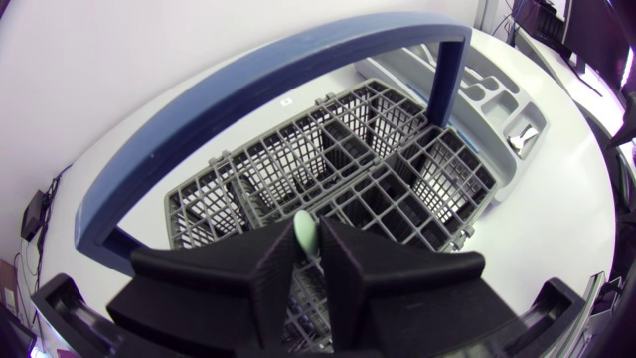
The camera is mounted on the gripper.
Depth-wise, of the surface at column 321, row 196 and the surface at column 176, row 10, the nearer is the surface at column 321, row 196.
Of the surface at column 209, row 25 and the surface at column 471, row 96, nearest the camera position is the surface at column 471, row 96.
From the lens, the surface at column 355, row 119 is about 6.6 inches away.
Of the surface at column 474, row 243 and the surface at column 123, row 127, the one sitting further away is the surface at column 123, row 127.
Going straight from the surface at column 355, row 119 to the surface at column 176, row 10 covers 19.3 inches.
